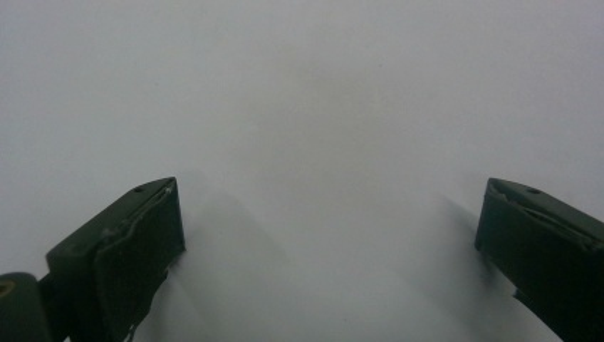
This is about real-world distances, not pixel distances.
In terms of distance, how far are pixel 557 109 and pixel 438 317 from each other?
0.316 feet

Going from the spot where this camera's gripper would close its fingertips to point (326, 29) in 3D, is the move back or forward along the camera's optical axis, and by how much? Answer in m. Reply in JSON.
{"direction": "forward", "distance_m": 0.030}

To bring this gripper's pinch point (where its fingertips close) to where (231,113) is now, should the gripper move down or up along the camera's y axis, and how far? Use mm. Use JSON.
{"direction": "up", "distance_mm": 29}

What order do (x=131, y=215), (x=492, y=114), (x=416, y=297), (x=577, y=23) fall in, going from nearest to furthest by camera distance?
(x=131, y=215) → (x=416, y=297) → (x=492, y=114) → (x=577, y=23)

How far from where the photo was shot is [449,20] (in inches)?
5.70

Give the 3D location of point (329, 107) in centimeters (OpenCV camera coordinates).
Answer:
(1.1, -2.5, 12.3)

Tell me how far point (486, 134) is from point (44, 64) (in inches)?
7.31

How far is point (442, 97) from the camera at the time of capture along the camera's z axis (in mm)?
125

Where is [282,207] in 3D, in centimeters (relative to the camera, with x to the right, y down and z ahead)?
(-0.6, 1.2, 10.5)

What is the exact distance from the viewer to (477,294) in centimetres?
9.3

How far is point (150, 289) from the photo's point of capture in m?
0.071

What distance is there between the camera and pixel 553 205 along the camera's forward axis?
0.067m

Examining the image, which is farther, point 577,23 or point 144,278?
point 577,23

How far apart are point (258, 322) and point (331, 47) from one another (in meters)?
0.113

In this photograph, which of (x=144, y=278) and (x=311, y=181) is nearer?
(x=144, y=278)

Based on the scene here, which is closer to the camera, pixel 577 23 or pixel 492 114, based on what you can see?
pixel 492 114

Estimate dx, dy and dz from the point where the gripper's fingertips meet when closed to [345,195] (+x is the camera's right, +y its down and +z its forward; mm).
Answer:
(6, 2, -6)

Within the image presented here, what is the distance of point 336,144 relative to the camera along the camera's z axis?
0.116 m

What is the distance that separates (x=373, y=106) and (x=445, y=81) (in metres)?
0.033

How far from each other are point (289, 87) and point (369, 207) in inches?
2.32

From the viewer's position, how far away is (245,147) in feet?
0.379

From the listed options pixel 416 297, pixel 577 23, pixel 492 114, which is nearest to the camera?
pixel 416 297

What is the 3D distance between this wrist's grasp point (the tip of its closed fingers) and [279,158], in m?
0.020

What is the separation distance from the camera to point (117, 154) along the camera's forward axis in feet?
0.375

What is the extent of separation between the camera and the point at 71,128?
0.119m

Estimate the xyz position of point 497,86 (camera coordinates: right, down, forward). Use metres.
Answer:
(0.081, -0.035, 0.127)

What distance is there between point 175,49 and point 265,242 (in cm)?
9.8
